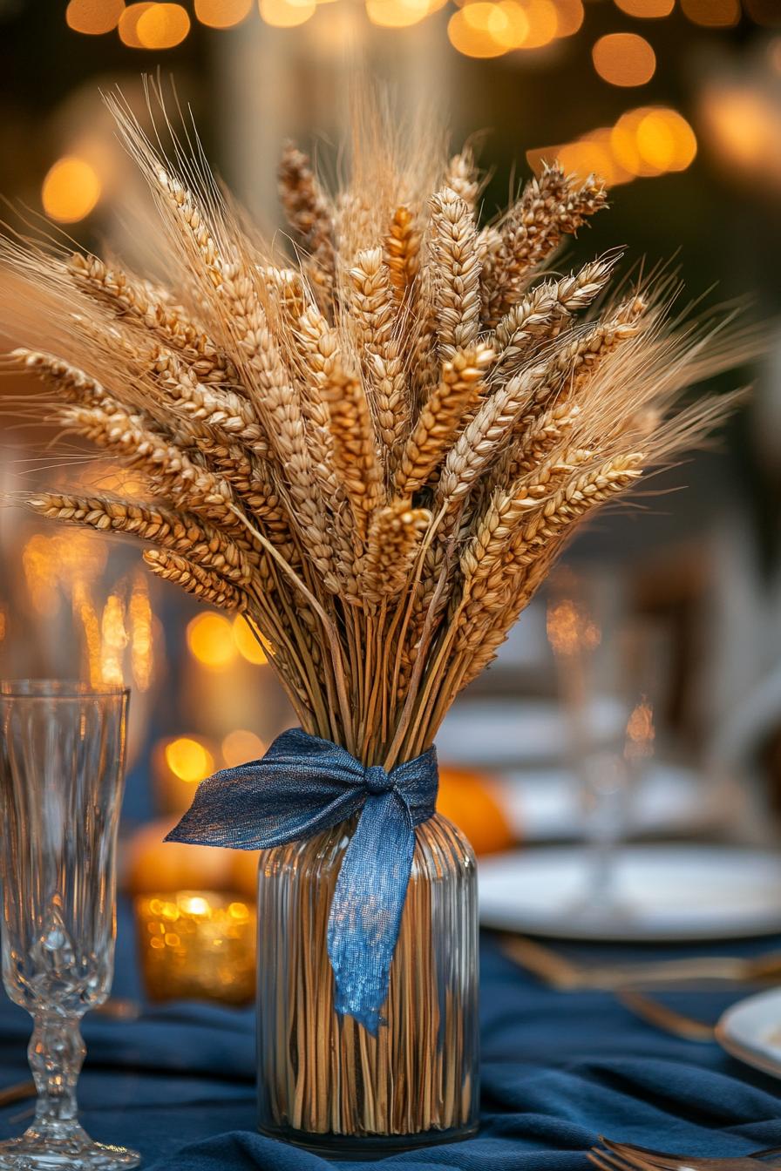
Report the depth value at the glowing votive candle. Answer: 1197 millimetres
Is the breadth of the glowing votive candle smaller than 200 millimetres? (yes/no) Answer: yes
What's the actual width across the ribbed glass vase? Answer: 100 millimetres
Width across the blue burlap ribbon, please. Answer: 126 millimetres
